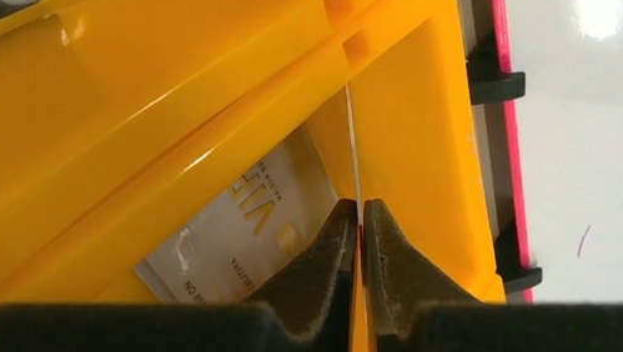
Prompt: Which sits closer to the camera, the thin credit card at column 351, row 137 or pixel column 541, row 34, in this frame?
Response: the thin credit card at column 351, row 137

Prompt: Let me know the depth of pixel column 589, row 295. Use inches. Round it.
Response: 14 inches

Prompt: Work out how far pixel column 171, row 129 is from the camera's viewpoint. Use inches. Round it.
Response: 3 inches

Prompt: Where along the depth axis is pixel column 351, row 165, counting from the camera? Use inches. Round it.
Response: 8 inches

